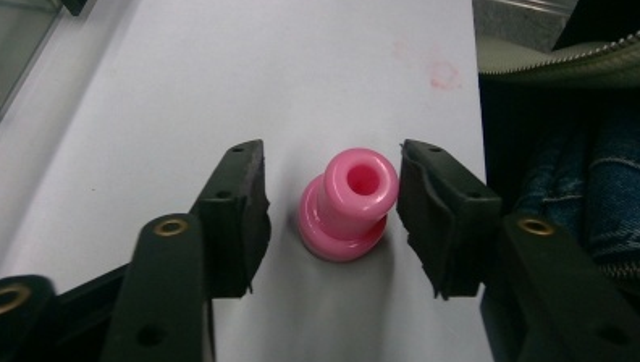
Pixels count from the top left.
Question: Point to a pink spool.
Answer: 348,202

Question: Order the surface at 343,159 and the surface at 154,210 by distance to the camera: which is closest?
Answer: the surface at 343,159

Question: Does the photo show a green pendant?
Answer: no

